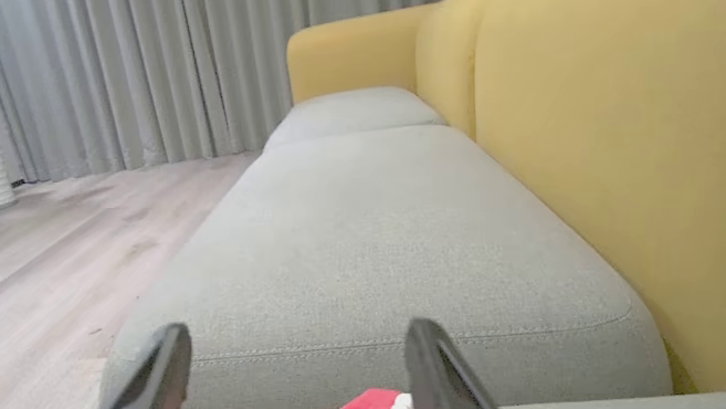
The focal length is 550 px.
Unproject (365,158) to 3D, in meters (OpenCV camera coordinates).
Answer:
(0.002, -0.086, 1.101)

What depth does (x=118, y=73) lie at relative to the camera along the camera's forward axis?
3.410 meters

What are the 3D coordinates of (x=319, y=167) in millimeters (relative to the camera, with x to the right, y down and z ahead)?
(-84, -69, 1066)

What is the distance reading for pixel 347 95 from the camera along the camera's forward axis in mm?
2404

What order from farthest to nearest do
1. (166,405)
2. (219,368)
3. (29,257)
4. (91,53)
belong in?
1. (91,53)
2. (29,257)
3. (219,368)
4. (166,405)

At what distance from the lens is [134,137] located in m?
3.507

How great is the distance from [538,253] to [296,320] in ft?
0.887

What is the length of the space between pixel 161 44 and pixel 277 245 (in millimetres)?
3114

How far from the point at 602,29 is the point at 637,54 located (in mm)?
105

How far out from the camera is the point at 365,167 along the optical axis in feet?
3.345

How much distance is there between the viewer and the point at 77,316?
1.387m

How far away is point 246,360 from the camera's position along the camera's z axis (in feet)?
1.603

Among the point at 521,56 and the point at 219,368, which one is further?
the point at 521,56

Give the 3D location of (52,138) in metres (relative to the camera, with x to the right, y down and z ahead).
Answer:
(-2.040, -0.447, 3.475)

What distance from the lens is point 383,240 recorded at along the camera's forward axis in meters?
0.652

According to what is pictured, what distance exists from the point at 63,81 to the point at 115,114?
0.372 meters

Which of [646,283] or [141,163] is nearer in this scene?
[646,283]

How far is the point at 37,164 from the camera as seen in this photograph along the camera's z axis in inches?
138.01

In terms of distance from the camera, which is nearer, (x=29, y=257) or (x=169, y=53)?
(x=29, y=257)

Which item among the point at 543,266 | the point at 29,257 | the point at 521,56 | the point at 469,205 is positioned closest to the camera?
the point at 543,266

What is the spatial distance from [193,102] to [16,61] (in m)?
1.151

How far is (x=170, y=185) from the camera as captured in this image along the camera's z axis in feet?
9.557

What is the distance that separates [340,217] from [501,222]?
20.3 cm
